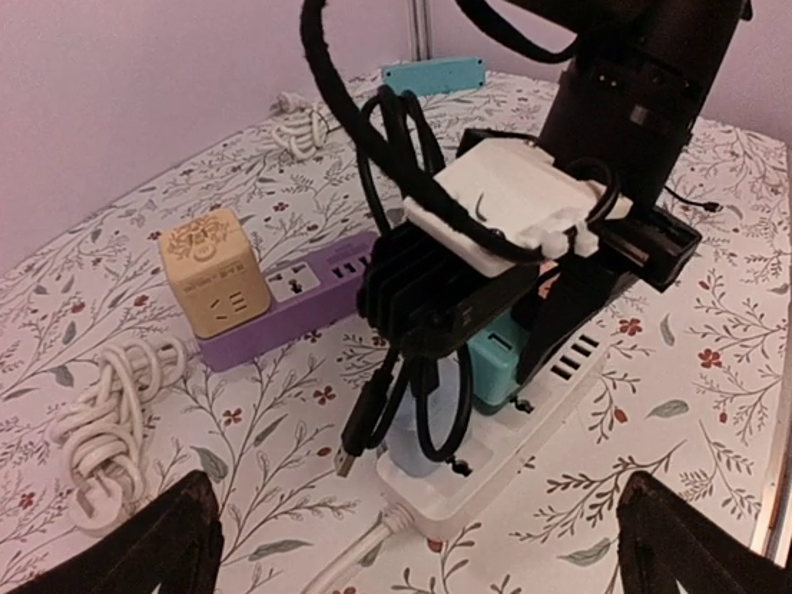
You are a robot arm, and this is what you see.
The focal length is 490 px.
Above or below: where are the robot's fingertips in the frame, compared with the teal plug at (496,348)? below
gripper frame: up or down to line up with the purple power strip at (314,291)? down
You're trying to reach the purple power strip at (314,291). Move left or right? left
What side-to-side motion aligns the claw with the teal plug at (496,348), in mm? 36 to the right
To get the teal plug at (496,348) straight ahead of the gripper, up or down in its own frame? down
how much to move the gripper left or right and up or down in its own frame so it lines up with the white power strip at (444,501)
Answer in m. 0.012 to the right / 0.102 down
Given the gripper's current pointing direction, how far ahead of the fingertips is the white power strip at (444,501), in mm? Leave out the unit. 77
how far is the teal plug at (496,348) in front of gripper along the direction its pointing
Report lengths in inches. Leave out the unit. 4.8
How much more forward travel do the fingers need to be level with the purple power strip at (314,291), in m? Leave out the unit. 0.231
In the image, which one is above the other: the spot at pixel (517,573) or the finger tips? the finger tips
